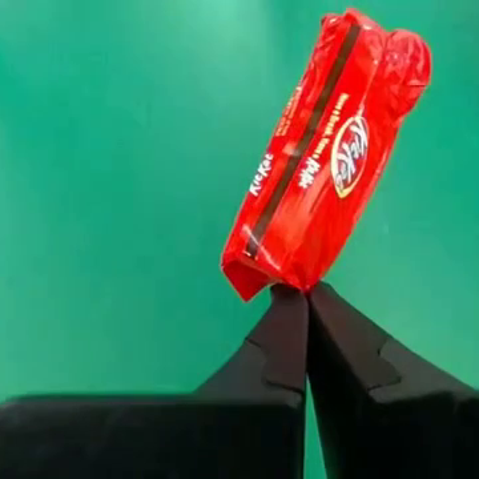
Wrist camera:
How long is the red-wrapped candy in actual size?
around 6.9 centimetres

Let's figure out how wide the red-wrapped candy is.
around 2.8 centimetres

